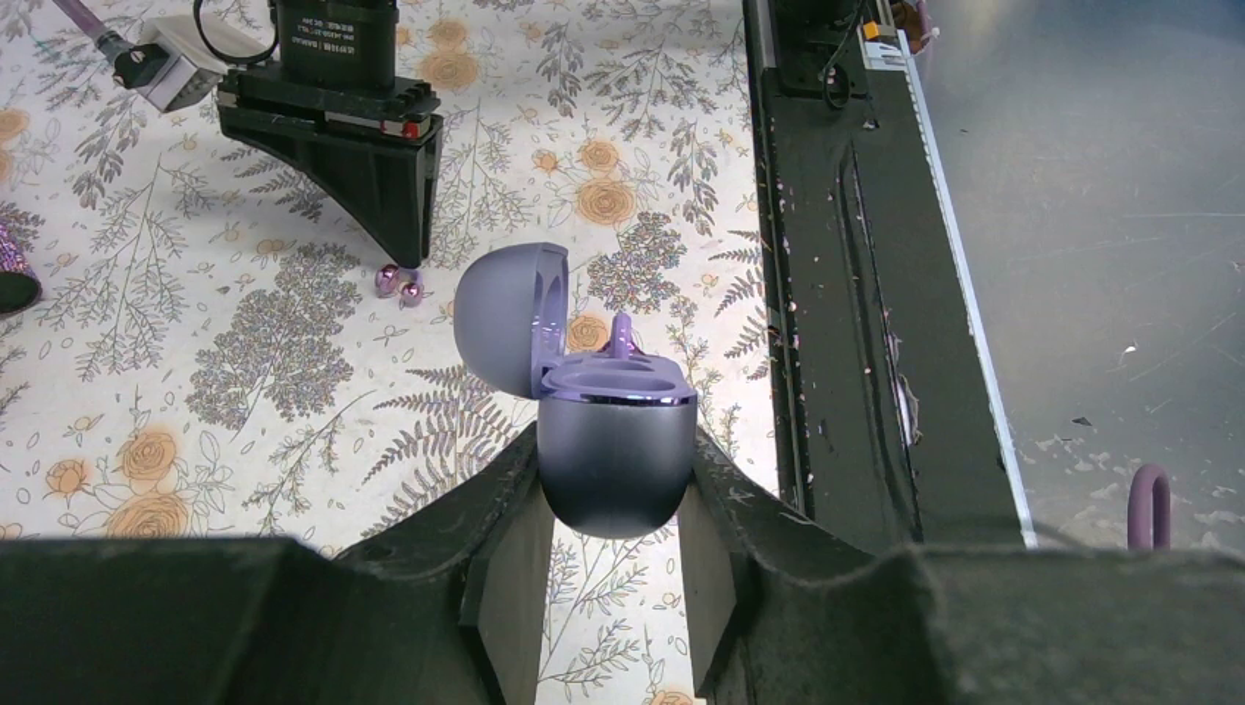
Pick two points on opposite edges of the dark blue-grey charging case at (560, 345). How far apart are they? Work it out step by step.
Real span ≈ 5.3 cm
Endpoints: (503, 249), (666, 521)
Span in the image = √((666 − 503)² + (521 − 249)²) = 317 px
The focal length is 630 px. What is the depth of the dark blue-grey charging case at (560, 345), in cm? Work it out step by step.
Distance from the camera = focal length × real span / span in the image = 630 × 5.3 / 317 = 10.5 cm
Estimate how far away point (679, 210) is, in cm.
43.9
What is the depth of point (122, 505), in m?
0.327
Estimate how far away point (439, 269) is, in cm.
40.3
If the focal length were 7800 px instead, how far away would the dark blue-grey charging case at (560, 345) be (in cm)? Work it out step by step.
Distance from the camera = focal length × real span / span in the image = 7800 × 5.3 / 317 = 130.4 cm
